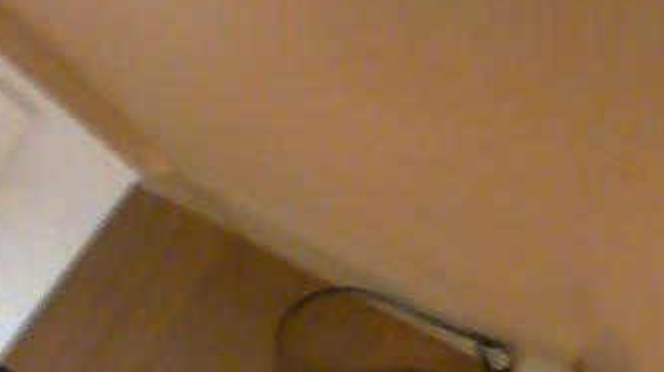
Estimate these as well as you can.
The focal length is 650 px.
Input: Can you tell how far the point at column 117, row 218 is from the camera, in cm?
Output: Estimated at 69.2 cm.
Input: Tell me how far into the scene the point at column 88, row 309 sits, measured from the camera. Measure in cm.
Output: 64.2 cm.
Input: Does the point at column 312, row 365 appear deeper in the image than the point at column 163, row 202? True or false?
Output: False.
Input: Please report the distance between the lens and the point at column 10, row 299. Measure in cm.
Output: The point at column 10, row 299 sits about 65.1 cm away.
